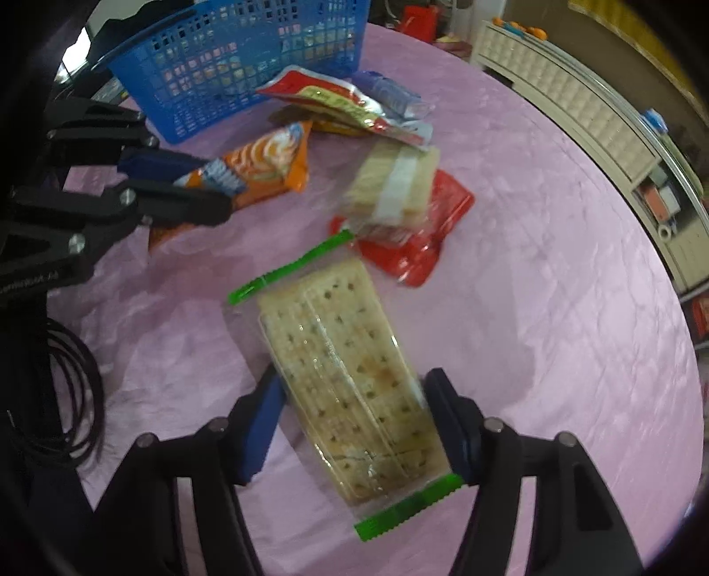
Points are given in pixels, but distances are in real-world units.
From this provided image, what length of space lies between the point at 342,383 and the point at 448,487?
6.5cm

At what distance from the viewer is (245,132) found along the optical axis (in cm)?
16.6

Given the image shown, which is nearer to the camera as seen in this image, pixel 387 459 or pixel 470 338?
pixel 387 459

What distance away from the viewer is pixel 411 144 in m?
0.133

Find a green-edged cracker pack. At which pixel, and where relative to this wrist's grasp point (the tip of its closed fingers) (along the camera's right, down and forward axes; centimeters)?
(341,368), offset (-0.6, -1.1, -2.7)

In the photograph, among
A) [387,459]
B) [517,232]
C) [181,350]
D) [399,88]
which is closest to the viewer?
[387,459]

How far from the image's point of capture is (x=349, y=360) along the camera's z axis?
0.337 ft

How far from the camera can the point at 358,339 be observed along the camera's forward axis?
10.5 cm

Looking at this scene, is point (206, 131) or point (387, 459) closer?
point (387, 459)

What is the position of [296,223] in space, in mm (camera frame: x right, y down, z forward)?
(-31, -41, 137)

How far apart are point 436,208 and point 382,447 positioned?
11.6 centimetres

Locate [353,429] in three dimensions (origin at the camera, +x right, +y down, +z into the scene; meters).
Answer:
(-0.001, 0.049, 0.096)

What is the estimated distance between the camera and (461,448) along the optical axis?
68 millimetres

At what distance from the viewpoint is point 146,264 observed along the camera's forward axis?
5.11 inches

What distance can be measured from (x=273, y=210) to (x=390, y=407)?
0.117m

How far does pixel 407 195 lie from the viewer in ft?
0.379

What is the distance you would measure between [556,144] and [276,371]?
0.303 meters

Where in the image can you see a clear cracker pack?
(394, 186)

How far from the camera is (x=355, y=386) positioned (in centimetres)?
10.0

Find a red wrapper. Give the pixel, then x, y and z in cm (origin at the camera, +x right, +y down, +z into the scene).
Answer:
(426, 238), at (3.4, -3.1, 12.7)
